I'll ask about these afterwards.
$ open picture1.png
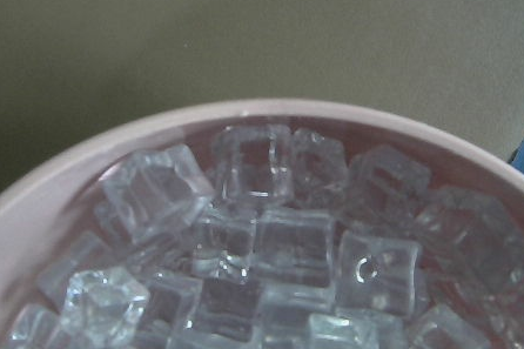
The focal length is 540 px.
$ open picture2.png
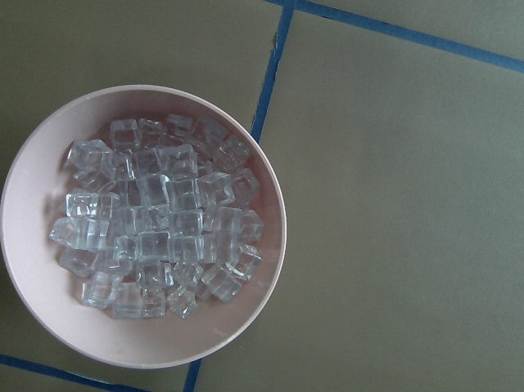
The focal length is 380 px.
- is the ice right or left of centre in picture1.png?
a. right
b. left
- b
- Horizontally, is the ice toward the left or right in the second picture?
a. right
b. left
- b
